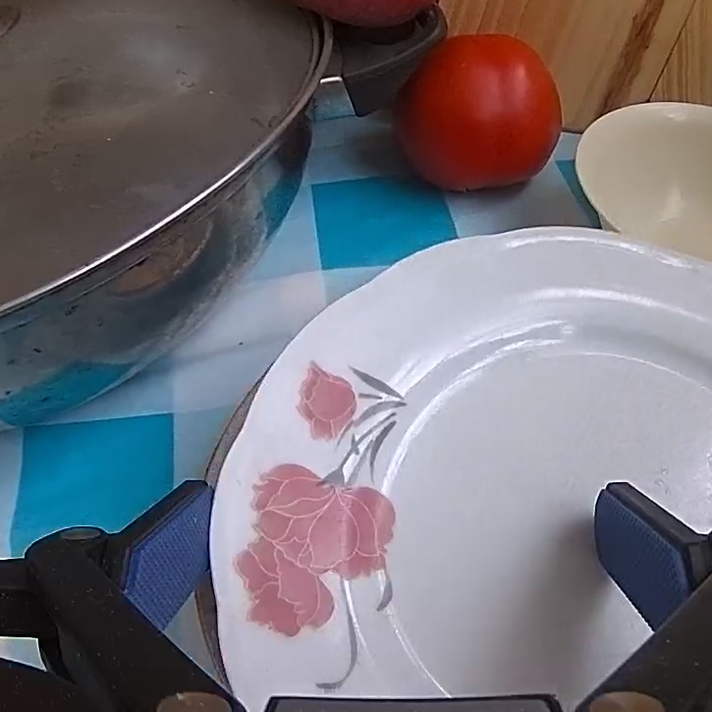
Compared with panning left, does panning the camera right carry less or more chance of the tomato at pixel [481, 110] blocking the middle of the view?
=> more
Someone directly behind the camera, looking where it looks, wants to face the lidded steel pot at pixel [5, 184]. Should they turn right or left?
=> left
